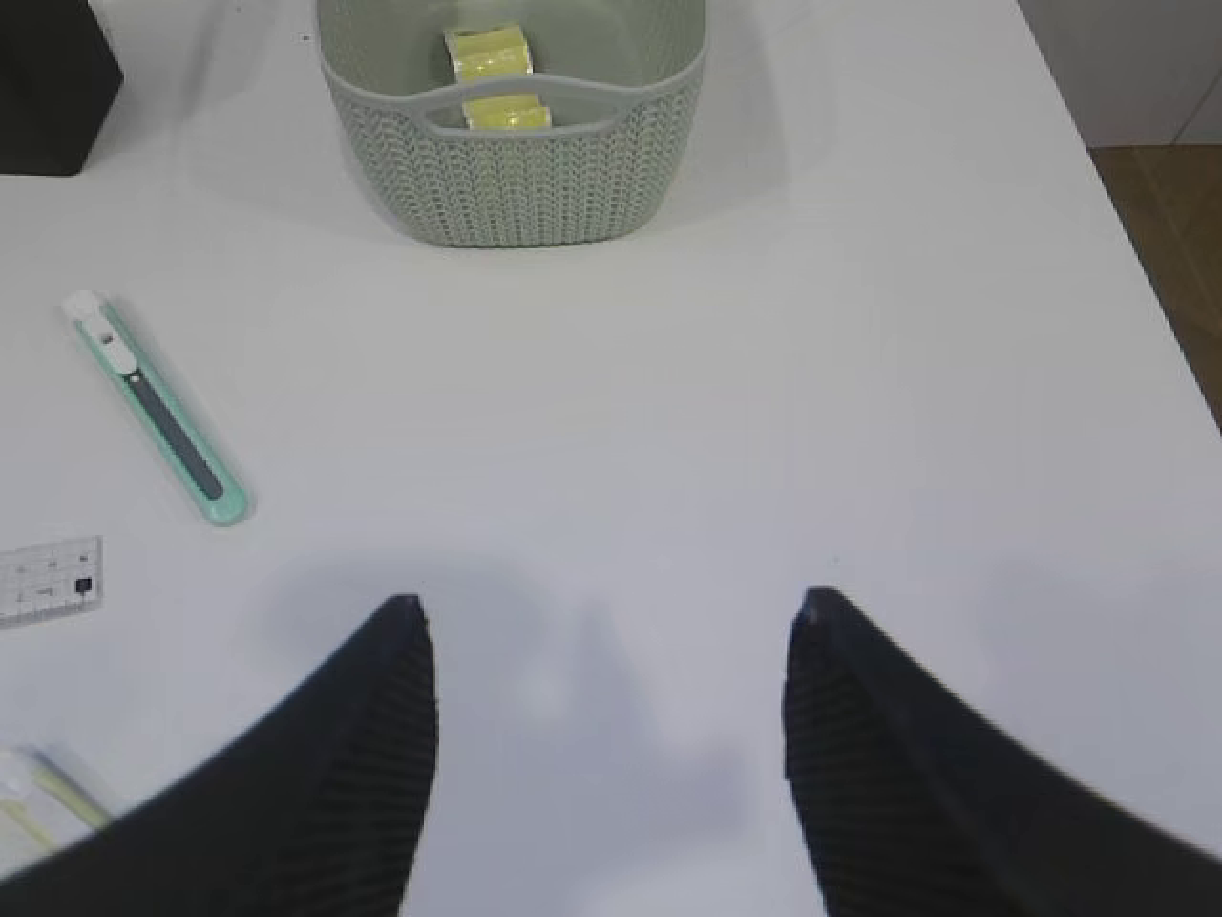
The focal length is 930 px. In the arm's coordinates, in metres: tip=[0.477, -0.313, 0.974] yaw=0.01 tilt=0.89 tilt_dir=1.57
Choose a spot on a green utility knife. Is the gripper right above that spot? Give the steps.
Green utility knife: pixel (214, 488)
Going straight down, the gripper lands at: (589, 785)
Error right in the picture ≈ -0.136 m
Error up in the picture ≈ 0.105 m
Picture right, in the arm's axes = (cos(yaw), sin(yaw)) = (cos(0.01), sin(0.01)) = (1.000, 0.010)
Picture up, in the arm's axes = (-sin(yaw), cos(yaw)) = (-0.010, 1.000)
Move = error right × picture right + error up × picture up = -0.136 × (1.000, 0.010) + 0.105 × (-0.010, 1.000) = (-0.137, 0.104) m
Goal = tip + move = (0.477, -0.313) + (-0.137, 0.104) = (0.340, -0.209) m
Length of the move = √((-0.137)² + 0.104²) = 0.172 m
Lined up (within 0.02 m)? 0.172 ≥ 0.02, so no
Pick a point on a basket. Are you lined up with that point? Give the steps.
Basket: pixel (617, 62)
Going straight down, the gripper lands at: (589, 785)
Error right in the picture ≈ 0.019 m
Error up in the picture ≈ 0.358 m
Picture right, in the arm's axes = (cos(yaw), sin(yaw)) = (cos(0.01), sin(0.01)) = (1.000, 0.010)
Picture up, in the arm's axes = (-sin(yaw), cos(yaw)) = (-0.010, 1.000)
Move = error right × picture right + error up × picture up = 0.019 × (1.000, 0.010) + 0.358 × (-0.010, 1.000) = (0.015, 0.358) m
Goal = tip + move = (0.477, -0.313) + (0.015, 0.358) = (0.492, 0.045) m
Length of the move = √(0.015² + 0.358²) = 0.358 m
Lined up (within 0.02 m)? 0.358 ≥ 0.02, so no
